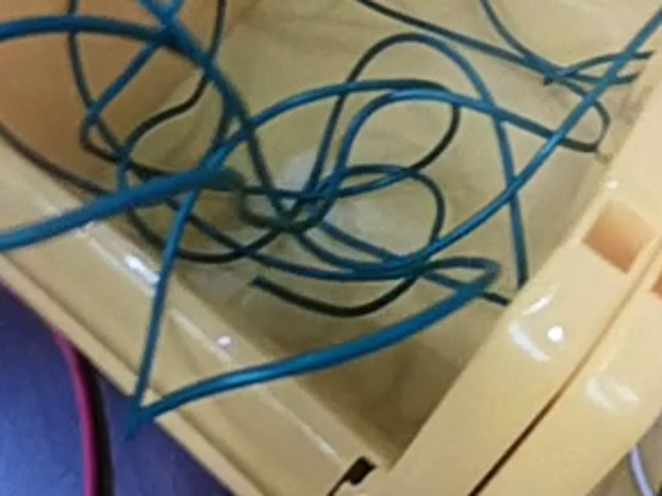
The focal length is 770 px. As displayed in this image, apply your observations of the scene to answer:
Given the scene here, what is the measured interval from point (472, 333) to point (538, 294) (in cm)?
7.6

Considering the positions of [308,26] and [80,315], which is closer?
[80,315]

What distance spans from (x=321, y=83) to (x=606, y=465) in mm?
122

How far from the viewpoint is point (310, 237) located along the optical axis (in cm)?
16.9

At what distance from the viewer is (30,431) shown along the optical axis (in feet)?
0.541

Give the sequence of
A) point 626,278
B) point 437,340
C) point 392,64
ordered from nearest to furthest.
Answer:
point 626,278
point 437,340
point 392,64

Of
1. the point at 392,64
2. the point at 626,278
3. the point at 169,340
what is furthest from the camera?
the point at 392,64

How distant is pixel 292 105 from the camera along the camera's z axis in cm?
17.5

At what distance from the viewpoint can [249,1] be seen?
189 mm

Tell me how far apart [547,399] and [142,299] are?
0.072m

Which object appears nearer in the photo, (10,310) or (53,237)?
(53,237)

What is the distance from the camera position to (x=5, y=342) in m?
0.173

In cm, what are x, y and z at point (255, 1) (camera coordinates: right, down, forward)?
(-1.9, -6.3, 19.1)

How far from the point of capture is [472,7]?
18.5 cm

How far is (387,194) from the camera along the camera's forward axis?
0.559ft

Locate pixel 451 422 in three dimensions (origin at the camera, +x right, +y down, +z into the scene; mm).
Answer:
(15, 21, 92)

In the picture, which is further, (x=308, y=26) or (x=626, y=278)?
(x=308, y=26)

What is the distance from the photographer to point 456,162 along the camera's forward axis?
171 millimetres

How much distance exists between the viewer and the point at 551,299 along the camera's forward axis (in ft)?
0.270

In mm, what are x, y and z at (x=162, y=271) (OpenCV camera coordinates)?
(-28, 4, 124)

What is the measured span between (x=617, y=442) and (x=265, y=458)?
0.060 metres
